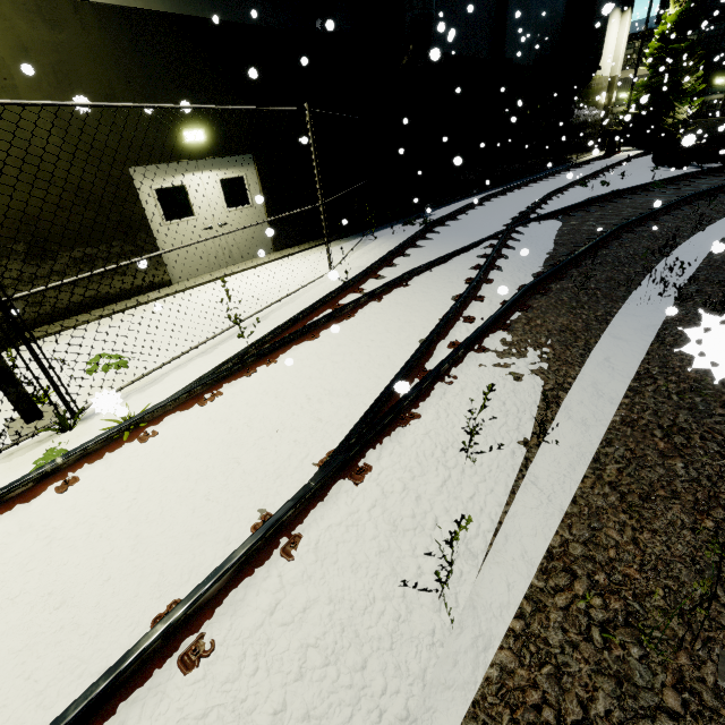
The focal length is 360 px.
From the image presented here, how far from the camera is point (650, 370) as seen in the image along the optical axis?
3900mm

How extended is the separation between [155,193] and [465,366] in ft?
25.6

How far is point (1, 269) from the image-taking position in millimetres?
6410

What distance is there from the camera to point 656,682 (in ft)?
5.61

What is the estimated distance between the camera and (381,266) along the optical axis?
7.39 meters

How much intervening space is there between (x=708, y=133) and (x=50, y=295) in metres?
42.3

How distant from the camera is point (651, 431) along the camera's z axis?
312cm

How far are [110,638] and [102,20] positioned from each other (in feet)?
31.0

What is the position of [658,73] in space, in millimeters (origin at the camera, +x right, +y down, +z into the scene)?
(20596, -20123, 25203)

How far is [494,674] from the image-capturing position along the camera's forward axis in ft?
6.12

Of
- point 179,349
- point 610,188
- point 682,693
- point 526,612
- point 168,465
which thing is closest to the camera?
point 682,693

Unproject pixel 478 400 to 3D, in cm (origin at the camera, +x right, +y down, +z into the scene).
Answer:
(115, 38, 358)

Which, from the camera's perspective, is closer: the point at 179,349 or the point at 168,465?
the point at 168,465

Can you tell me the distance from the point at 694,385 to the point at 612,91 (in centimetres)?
3624

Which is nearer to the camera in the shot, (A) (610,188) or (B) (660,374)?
(B) (660,374)

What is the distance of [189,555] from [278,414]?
59.3 inches

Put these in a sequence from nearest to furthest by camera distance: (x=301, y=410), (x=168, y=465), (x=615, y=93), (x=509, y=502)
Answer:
(x=509, y=502), (x=168, y=465), (x=301, y=410), (x=615, y=93)

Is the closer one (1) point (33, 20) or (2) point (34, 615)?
(2) point (34, 615)

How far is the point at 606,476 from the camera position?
9.21 feet

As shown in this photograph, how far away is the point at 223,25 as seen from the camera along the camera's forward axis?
790 centimetres

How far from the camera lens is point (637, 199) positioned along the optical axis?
11305mm

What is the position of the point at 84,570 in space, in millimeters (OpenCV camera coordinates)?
(-1861, 1391, 2426)

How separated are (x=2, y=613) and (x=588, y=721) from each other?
331 cm
